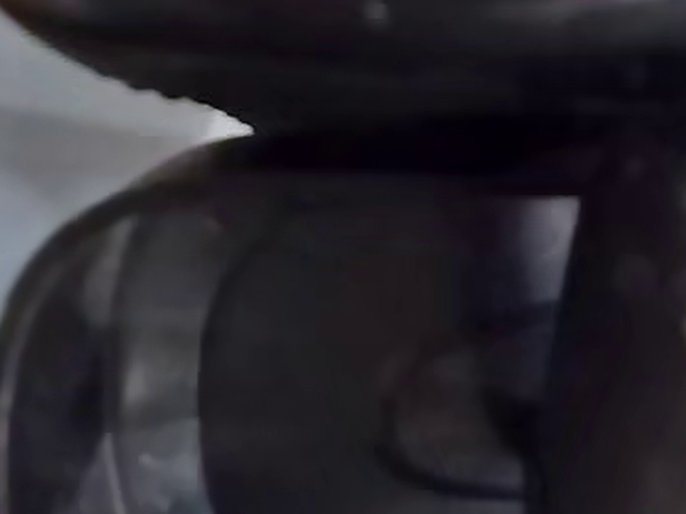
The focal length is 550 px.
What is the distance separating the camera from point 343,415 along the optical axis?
10.3 centimetres

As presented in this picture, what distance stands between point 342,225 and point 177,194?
2.5 cm

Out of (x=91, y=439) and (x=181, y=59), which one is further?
(x=91, y=439)

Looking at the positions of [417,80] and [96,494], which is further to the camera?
[96,494]

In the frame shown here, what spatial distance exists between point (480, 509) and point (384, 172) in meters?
0.077

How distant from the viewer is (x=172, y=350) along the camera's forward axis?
9.8cm

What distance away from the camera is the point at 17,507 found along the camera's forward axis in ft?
0.271

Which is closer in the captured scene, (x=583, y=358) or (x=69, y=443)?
(x=583, y=358)

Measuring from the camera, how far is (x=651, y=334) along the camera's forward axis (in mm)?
50

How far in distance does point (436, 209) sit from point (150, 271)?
0.043 metres

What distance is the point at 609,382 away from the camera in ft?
0.187

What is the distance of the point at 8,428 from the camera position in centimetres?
7.9

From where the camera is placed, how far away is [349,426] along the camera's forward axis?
10.3 cm

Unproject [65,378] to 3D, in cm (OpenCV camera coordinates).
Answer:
(-3.8, 1.7, 8.8)

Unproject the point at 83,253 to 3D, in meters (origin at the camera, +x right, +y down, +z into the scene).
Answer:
(-0.032, 0.000, 0.078)

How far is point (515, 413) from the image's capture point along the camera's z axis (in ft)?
0.325

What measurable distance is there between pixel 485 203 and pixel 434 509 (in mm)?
64

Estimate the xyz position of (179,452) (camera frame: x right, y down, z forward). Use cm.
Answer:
(-2.8, 3.5, 10.6)

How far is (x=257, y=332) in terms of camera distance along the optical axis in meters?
0.098

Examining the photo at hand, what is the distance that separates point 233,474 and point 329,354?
31mm

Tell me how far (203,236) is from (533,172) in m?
0.050
